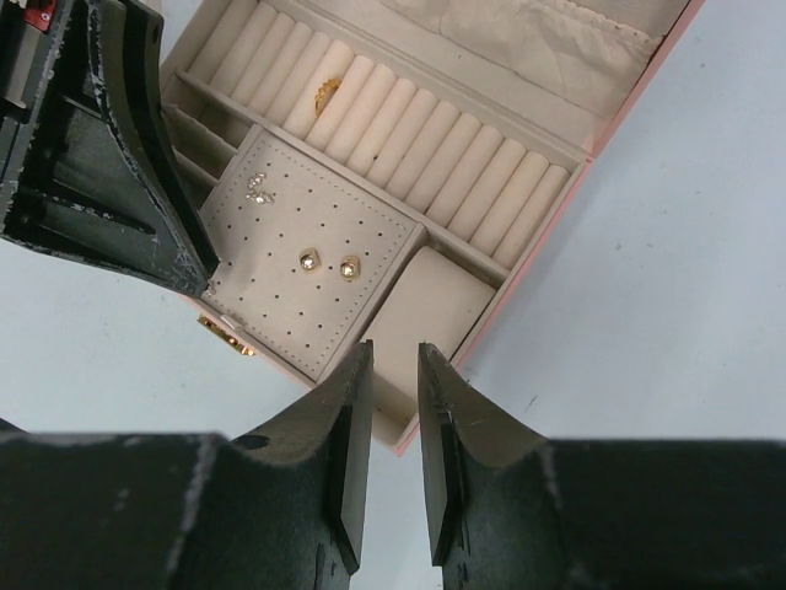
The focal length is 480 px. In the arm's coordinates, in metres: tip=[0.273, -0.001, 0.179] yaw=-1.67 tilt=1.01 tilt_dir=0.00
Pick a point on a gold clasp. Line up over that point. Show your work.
Gold clasp: pixel (224, 334)
Where the gripper would land: (435, 353)
Error right in the picture ≈ -0.106 m
Error up in the picture ≈ 0.010 m
Picture right, in the arm's axes = (cos(yaw), sin(yaw)) = (cos(-1.67), sin(-1.67)) = (-0.099, -0.995)
Picture up, in the arm's axes = (-sin(yaw), cos(yaw)) = (0.995, -0.099)
Move = error right × picture right + error up × picture up = -0.106 × (-0.099, -0.995) + 0.010 × (0.995, -0.099) = (0.020, 0.104) m
Goal = tip + move = (0.273, -0.001) + (0.020, 0.104) = (0.293, 0.103) m
Length of the move = √(0.020² + 0.104²) = 0.106 m
Lined up before the move (within 0.02 m)? 0.106 ≥ 0.02, so no
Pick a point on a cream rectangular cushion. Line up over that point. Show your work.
Cream rectangular cushion: pixel (424, 310)
Where the gripper would land: (435, 353)
Error right in the picture ≈ 0.001 m
Error up in the picture ≈ 0.020 m
Picture right, in the arm's axes = (cos(yaw), sin(yaw)) = (cos(-1.67), sin(-1.67)) = (-0.099, -0.995)
Picture up, in the arm's axes = (-sin(yaw), cos(yaw)) = (0.995, -0.099)
Move = error right × picture right + error up × picture up = 0.001 × (-0.099, -0.995) + 0.020 × (0.995, -0.099) = (0.020, -0.003) m
Goal = tip + move = (0.273, -0.001) + (0.020, -0.003) = (0.293, -0.004) m
Length of the move = √(0.020² + (-0.003)²) = 0.02022 m
Lined up before the move (within 0.02 m)? 0.02022 ≥ 0.02, so no
